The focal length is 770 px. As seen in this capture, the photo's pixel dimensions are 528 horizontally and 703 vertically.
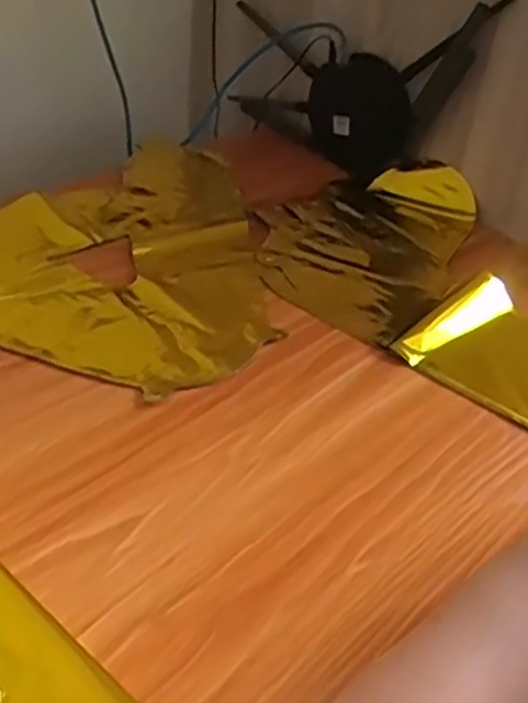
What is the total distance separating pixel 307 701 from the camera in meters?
0.35

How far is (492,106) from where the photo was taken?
2.320ft

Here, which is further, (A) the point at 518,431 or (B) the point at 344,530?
(A) the point at 518,431

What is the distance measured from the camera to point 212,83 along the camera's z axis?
0.90 meters

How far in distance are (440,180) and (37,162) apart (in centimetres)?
63.0

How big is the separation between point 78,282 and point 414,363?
0.26 metres

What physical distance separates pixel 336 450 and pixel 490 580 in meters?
0.15

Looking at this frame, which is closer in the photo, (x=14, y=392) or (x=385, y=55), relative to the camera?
(x=14, y=392)

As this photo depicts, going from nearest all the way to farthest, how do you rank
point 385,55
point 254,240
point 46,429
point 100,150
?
point 46,429 → point 254,240 → point 385,55 → point 100,150

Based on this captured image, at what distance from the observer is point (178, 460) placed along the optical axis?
456 mm

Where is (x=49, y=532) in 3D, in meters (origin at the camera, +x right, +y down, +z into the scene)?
(-0.111, 0.093, 0.411)

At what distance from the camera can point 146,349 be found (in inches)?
21.09

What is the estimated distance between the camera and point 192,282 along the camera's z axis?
0.60 m

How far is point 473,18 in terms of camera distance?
618 millimetres

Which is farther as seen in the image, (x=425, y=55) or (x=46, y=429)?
(x=425, y=55)

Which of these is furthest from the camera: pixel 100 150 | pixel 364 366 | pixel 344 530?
pixel 100 150

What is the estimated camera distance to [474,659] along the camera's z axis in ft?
1.01

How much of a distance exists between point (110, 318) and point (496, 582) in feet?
1.08

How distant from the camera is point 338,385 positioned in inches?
20.24

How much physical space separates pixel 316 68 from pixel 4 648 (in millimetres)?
611

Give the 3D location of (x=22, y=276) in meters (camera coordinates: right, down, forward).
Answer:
(-0.181, -0.056, 0.582)

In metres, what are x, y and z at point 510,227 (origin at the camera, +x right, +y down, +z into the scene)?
(0.309, -0.155, 0.939)

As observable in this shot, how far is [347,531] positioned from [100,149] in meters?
0.78
